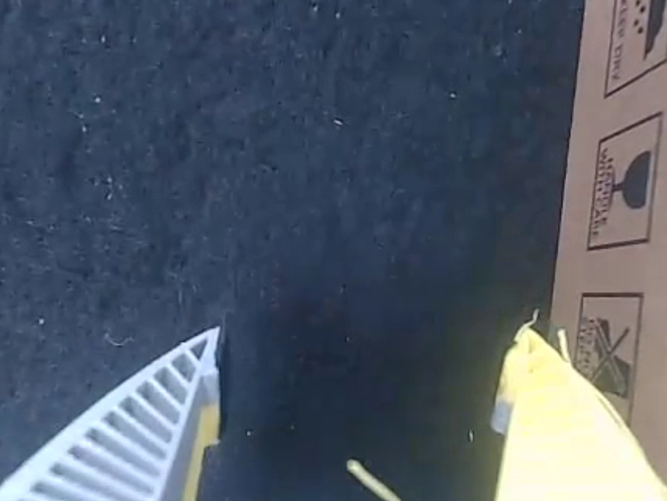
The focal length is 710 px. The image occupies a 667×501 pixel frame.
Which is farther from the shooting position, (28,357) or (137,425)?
(28,357)

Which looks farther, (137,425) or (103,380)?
(103,380)

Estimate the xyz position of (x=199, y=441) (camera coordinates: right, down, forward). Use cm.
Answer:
(-2.1, 3.0, 10.9)

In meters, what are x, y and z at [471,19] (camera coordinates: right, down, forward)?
(0.032, -0.053, 0.164)

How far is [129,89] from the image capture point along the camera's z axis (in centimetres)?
15.1

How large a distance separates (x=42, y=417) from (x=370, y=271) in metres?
0.07

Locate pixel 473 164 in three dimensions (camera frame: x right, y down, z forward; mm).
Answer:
(31, -19, 161)

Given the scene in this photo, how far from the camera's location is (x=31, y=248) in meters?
0.15

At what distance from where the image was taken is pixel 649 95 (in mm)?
133

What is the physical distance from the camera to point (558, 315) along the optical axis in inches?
6.18

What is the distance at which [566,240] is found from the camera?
0.16m

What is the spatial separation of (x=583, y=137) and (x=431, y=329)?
54mm

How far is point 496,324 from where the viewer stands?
0.16 metres

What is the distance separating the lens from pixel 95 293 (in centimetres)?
14.7

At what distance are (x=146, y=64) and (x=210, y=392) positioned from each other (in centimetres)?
7.6

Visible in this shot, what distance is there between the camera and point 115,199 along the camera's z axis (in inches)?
5.87

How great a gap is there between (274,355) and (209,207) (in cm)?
3.5

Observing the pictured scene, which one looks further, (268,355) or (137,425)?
(268,355)

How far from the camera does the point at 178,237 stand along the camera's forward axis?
150 millimetres

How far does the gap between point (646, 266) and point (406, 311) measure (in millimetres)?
50

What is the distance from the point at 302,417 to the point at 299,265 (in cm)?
3.3
